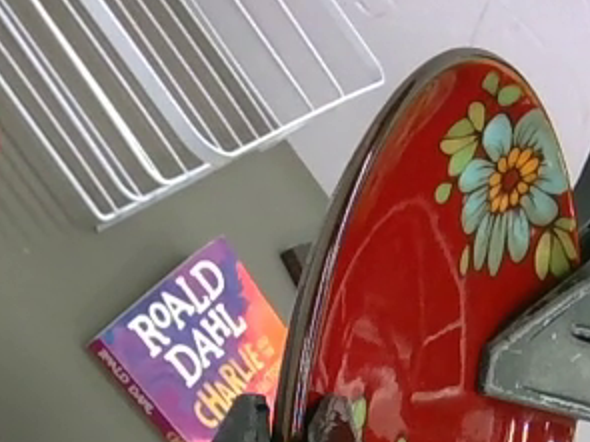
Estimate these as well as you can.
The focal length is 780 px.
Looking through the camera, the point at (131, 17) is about 62.2 centimetres away.
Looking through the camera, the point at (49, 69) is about 51.8 centimetres away.
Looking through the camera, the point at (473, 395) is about 20.7 centimetres away.
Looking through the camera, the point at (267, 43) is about 72.6 centimetres away.
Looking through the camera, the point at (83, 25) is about 56.9 centimetres away.
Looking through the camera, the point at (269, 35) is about 73.3 centimetres away.
